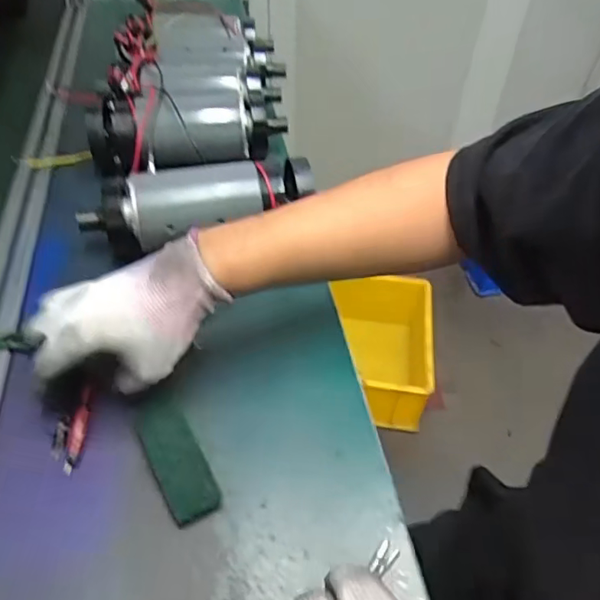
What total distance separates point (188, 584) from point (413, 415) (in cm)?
89.7

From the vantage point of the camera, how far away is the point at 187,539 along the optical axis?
0.37m

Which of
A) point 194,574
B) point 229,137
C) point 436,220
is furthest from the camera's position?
point 229,137

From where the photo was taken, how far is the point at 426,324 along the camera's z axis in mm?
1249

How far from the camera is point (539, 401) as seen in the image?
49.86 inches

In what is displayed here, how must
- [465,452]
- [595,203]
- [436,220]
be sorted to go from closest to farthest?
[595,203] < [436,220] < [465,452]

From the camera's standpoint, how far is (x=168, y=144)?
2.113 ft

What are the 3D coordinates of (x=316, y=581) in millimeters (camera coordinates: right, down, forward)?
(11, 188, 356)

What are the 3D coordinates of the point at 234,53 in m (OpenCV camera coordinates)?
(-0.091, -0.342, 0.739)

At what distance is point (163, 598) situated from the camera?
34.6 centimetres

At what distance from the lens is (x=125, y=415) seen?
0.42 metres

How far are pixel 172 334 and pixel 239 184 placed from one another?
21.7cm

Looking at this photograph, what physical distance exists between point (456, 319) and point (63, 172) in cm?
92.2

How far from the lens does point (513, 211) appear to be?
1.090 feet

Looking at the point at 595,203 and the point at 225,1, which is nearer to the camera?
the point at 595,203

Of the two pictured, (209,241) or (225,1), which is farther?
(225,1)

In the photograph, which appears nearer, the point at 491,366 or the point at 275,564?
the point at 275,564

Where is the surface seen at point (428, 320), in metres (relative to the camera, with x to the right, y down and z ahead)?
(0.301, 0.047, 1.245)

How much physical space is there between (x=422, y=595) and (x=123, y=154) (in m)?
0.55

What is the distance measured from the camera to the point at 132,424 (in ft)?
1.35

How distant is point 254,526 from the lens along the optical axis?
1.244 ft

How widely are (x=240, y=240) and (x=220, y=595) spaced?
239 mm

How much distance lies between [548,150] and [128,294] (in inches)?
11.52
